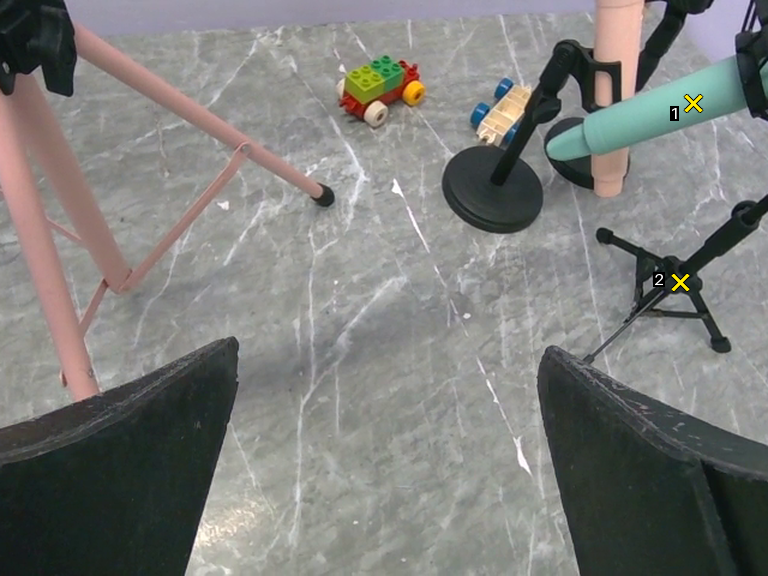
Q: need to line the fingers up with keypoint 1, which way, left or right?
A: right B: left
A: A
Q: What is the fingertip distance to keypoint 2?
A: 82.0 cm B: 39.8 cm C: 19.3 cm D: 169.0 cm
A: B
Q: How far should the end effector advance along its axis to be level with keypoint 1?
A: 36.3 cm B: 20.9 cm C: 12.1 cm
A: B
